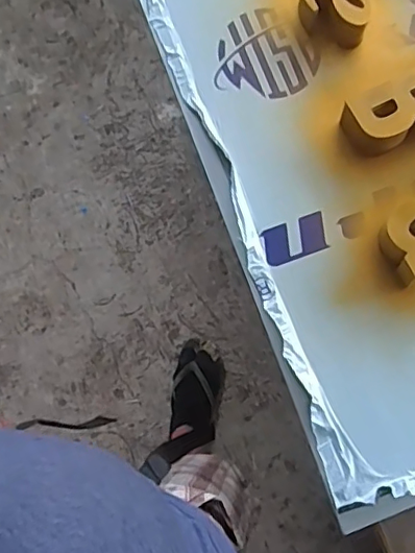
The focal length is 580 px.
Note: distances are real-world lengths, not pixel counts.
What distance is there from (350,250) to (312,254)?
4.1 centimetres

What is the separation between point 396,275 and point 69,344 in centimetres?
98.3

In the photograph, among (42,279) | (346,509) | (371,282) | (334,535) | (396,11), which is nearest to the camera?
(346,509)

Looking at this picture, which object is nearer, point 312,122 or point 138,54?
point 312,122

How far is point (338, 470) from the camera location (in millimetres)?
548

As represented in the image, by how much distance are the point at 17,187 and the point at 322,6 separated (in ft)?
3.47

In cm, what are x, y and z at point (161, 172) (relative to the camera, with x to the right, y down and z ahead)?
(-11.6, -26.5, 150.2)

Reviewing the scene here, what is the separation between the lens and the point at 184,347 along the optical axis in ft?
4.48

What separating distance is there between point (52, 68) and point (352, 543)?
1.41m

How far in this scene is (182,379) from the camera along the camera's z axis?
1.33m

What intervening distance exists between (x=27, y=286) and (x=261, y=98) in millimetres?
962

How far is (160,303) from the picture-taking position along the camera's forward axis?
1421 millimetres

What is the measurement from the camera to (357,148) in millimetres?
632

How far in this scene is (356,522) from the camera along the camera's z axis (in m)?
0.53

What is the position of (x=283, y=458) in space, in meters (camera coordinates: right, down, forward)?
(0.172, 0.410, 1.304)

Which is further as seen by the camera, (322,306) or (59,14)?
(59,14)

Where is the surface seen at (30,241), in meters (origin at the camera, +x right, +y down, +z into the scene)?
(-0.432, -0.086, 1.481)

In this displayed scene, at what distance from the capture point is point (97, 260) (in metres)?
1.46

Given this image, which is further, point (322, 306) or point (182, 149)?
point (182, 149)

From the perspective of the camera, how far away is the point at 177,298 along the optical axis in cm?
141.8

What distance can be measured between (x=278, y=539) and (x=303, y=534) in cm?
5.6

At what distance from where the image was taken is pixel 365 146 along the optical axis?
2.066 feet

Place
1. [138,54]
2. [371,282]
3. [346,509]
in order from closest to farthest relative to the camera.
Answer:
[346,509], [371,282], [138,54]
